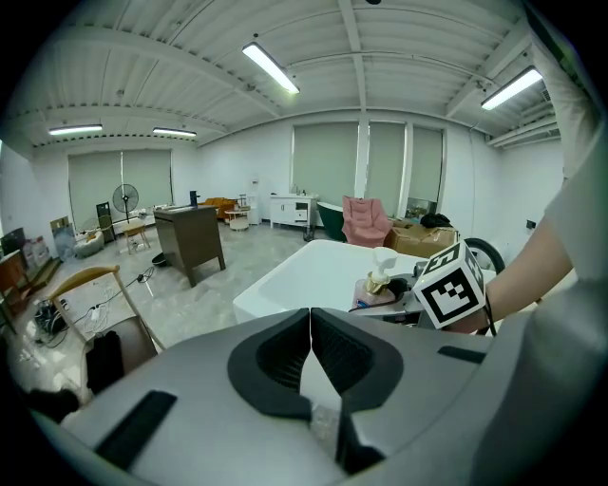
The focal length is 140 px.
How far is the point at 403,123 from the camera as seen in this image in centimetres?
211.6

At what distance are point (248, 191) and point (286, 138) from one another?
5.337ft

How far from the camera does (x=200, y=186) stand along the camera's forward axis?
4.365 metres

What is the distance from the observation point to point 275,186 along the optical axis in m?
3.484

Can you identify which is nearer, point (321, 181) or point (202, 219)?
point (202, 219)

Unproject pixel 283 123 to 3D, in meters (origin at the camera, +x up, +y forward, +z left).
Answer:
(2.881, 2.913, 0.544)

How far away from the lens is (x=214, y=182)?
412.6 centimetres

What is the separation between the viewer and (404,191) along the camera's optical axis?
8.367 ft

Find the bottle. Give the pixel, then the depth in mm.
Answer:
(380, 283), 209 mm

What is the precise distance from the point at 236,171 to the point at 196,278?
352.1 cm

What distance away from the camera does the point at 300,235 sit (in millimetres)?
2923

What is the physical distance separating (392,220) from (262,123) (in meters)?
3.868

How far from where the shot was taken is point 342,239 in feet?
8.506

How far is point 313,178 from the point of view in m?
3.199

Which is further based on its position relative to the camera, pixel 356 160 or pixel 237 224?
pixel 237 224

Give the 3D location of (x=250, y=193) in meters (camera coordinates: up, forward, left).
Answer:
(1.209, 3.373, 1.396)

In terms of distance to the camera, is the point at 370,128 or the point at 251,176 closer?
the point at 370,128

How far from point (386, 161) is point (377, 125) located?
82.2 centimetres
